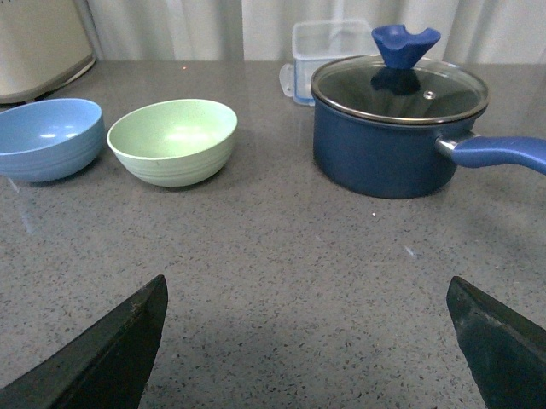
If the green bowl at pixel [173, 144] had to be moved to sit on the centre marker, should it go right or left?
right
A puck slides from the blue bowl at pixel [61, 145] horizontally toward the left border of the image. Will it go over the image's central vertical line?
no
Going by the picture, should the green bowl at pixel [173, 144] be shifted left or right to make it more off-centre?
left
